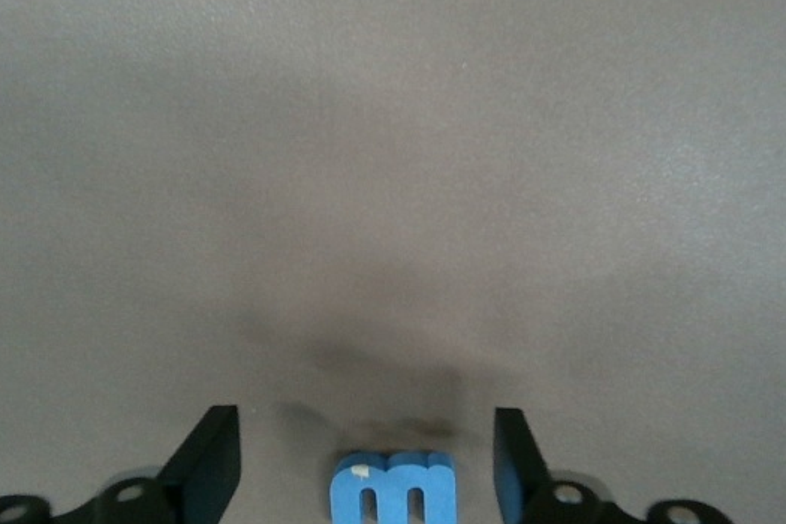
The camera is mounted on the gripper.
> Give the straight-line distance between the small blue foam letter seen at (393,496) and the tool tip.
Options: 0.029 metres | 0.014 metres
0.014 metres
